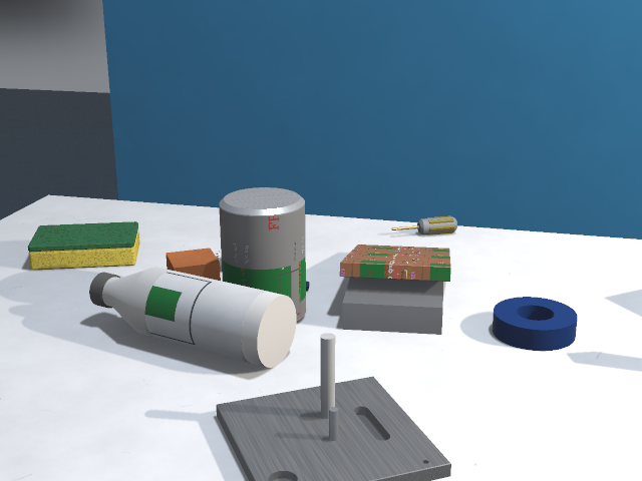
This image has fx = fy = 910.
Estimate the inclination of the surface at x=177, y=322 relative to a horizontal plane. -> ~85°
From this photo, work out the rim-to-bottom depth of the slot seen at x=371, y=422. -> ~7 mm
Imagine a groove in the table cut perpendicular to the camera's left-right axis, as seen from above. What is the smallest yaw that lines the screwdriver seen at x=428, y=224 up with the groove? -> ~78°
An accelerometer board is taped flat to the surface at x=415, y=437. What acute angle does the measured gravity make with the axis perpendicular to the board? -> ~0°
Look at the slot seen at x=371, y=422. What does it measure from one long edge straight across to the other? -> ~11 mm
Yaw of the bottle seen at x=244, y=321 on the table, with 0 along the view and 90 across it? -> ~60°
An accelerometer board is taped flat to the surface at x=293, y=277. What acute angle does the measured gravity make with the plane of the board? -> ~0°
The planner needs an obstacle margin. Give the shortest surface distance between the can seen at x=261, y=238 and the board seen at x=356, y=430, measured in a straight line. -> ~122 mm
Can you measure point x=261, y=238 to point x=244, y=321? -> ~86 mm
